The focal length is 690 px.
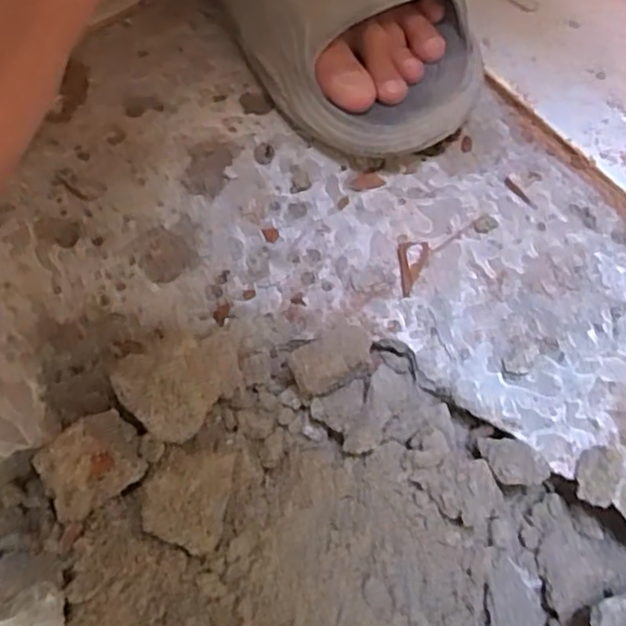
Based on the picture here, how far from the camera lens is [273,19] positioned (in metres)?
0.373

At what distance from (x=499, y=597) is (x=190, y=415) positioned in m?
0.157

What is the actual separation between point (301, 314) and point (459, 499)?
11.4cm

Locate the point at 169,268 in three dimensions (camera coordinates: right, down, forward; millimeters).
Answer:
(-74, -23, 359)

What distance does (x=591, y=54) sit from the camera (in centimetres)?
42.5

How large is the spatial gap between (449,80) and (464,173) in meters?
0.052

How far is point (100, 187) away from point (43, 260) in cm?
5.1

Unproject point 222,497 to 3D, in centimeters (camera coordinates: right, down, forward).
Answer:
(-4.0, 8.1, 30.9)

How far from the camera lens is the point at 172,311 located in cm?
34.6

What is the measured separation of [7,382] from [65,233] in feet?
0.275

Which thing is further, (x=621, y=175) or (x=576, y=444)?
(x=621, y=175)

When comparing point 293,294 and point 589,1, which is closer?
point 293,294

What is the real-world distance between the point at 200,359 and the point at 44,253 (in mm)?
113

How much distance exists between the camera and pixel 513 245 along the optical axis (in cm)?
37.2

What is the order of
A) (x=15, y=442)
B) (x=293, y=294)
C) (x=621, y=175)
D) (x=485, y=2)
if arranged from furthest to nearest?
(x=485, y=2), (x=621, y=175), (x=293, y=294), (x=15, y=442)

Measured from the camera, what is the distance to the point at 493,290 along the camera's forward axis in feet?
1.177

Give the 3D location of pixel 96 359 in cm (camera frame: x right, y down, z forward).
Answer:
(-10.4, 2.2, 33.5)

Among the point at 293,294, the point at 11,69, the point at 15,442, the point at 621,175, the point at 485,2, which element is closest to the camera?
the point at 11,69

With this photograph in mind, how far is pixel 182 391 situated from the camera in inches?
11.90

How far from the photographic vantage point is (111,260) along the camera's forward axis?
358 millimetres

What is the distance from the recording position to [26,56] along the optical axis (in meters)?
0.201

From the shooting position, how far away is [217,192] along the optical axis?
379 millimetres

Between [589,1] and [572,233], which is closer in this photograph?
[572,233]
